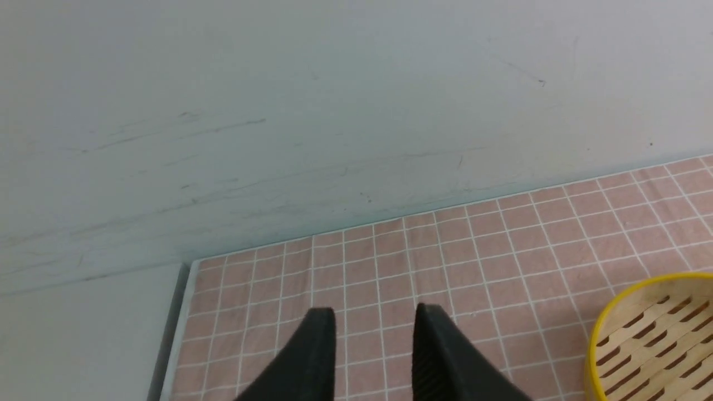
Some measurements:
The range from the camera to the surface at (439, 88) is 656 mm.
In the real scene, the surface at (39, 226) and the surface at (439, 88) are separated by 636 mm, point to point.
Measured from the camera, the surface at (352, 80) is 638 mm away.
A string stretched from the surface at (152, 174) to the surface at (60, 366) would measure 320 mm.
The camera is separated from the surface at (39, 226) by 777 mm.
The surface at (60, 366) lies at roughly 747 mm from the camera.
